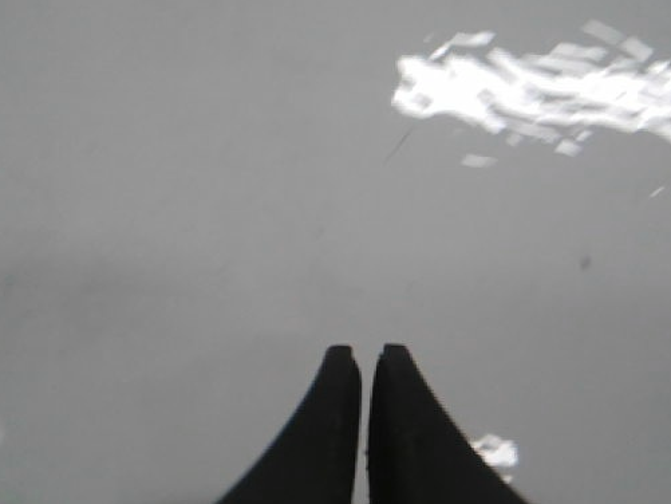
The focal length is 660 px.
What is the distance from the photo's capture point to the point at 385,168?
0.619 ft

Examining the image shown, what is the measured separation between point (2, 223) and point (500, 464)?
152 millimetres

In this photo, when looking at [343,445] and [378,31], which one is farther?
[378,31]

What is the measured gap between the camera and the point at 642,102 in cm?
19.1

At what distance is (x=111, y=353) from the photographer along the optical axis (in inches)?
7.44

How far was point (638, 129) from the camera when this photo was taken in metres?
0.190

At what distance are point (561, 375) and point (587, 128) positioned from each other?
0.236 feet

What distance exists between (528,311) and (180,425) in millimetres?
100

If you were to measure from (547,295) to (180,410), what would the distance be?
106 millimetres

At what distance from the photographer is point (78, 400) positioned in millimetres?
188

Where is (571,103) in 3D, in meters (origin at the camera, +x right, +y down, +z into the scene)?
(0.070, -0.044, 0.190)

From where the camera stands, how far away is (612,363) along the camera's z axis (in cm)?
18.1

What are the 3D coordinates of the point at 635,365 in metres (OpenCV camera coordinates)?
(0.082, 0.031, 0.180)

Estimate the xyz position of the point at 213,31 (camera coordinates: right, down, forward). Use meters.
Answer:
(-0.036, -0.065, 0.194)

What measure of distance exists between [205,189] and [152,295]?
0.033m

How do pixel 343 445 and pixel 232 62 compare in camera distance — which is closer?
pixel 343 445

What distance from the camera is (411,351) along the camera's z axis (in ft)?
0.604

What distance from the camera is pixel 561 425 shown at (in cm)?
17.9

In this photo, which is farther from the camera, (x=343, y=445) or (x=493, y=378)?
(x=493, y=378)

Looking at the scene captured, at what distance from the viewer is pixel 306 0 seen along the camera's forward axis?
0.195m

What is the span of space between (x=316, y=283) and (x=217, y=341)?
0.103ft
